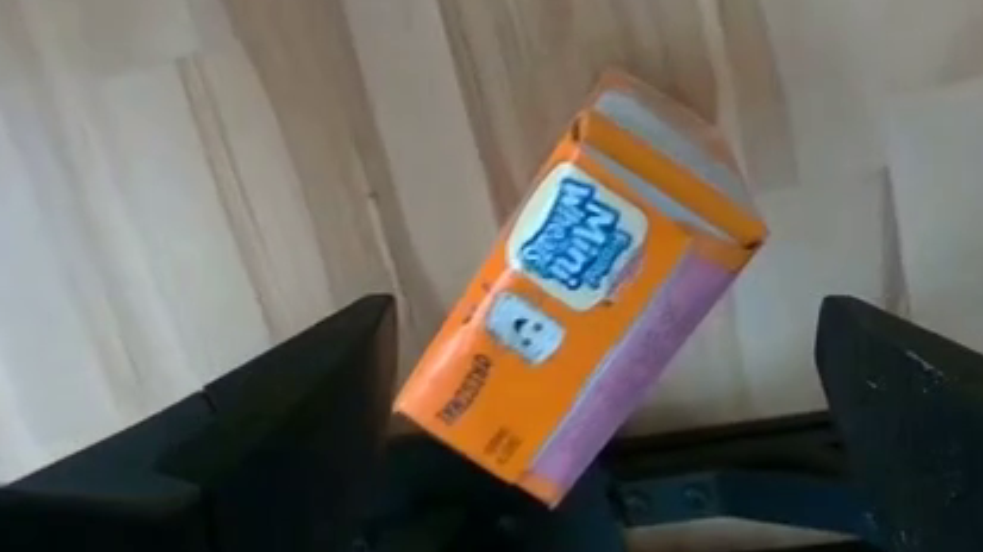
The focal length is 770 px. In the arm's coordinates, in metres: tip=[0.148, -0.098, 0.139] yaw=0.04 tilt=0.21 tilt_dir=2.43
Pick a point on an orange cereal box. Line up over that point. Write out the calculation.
Orange cereal box: at (579, 324)
Going straight down, the gripper lands at: (630, 272)
Error right in the image ≈ -0.009 m
Error up in the image ≈ -0.010 m
Image right, in the arm's axes = (cos(yaw), sin(yaw)) = (cos(0.04), sin(0.04)) = (0.999, 0.040)
Image up, in the arm's axes = (-sin(yaw), cos(yaw)) = (-0.040, 0.999)
Move = error right · image right + error up · image up = -0.009 · (0.999, 0.040) + (-0.010) · (-0.040, 0.999) = (-0.009, -0.010) m
Target = tip + move = (0.148, -0.098) + (-0.009, -0.010) = (0.139, -0.108) m
Distance to move = √((-0.009)² + (-0.010)²) = 0.013 m
Already lined up (within 0.02 m)? 0.013 < 0.02, so yes
